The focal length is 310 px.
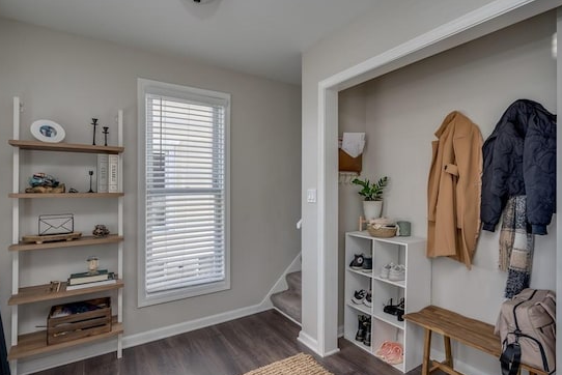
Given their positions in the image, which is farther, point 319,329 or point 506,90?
point 319,329

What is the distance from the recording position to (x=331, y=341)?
259cm

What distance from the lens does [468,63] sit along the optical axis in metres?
2.21

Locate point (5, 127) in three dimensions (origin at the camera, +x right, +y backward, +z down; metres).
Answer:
(-2.03, -2.42, -0.44)

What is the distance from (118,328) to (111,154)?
56.3 inches

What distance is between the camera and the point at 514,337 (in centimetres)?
155

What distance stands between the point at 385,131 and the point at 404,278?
1.34 metres

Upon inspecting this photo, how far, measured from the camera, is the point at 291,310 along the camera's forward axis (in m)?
3.27

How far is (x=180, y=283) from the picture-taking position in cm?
311

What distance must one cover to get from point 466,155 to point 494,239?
0.62 meters

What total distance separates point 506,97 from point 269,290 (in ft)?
9.74

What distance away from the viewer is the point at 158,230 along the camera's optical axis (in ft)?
9.84

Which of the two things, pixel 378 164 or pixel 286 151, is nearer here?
pixel 378 164

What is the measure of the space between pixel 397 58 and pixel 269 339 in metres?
2.59

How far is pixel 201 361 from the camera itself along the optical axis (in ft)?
8.32

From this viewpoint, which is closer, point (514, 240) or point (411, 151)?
point (514, 240)

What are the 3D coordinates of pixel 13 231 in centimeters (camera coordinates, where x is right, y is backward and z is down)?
(-190, -232, 32)

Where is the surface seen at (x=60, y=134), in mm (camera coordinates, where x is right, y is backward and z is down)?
(-1657, -2445, -401)

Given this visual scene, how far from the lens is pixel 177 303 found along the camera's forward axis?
3090 millimetres

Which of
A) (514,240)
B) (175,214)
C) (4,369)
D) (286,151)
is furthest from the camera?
(286,151)

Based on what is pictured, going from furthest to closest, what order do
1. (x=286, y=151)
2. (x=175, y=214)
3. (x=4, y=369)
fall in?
1. (x=286, y=151)
2. (x=175, y=214)
3. (x=4, y=369)

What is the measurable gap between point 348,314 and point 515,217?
1619 millimetres

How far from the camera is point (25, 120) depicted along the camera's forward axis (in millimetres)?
2506
